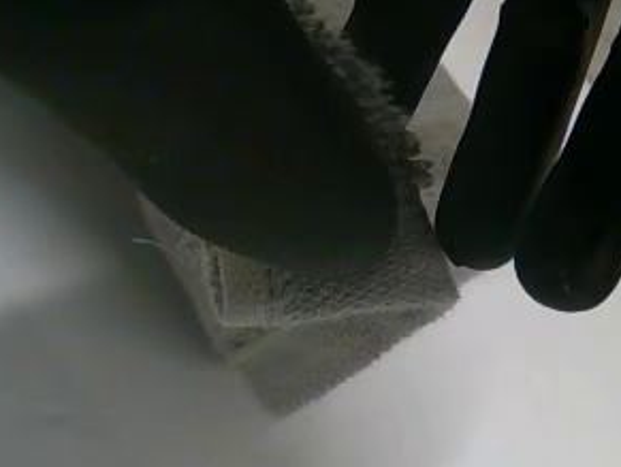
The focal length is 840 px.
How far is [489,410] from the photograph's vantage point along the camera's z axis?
0.307 m

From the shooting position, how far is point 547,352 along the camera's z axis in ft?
1.174

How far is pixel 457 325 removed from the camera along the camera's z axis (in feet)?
1.065

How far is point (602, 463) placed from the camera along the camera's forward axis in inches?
13.14

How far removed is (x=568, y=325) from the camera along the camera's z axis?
38.5 cm

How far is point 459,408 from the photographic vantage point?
0.296 meters
